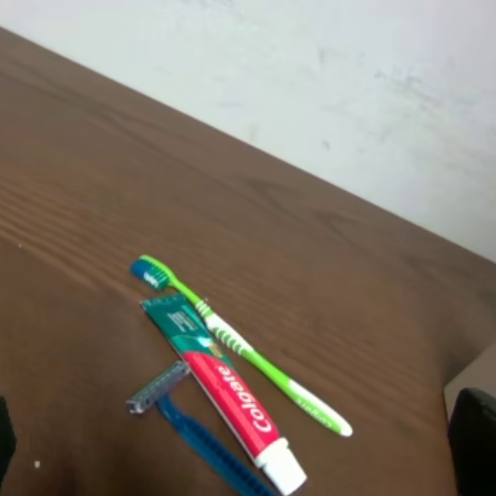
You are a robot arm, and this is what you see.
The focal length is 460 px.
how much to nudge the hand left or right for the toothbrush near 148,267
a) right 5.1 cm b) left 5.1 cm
b
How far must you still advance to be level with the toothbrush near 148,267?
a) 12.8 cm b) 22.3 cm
b
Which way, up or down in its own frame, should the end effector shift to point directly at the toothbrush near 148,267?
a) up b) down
b
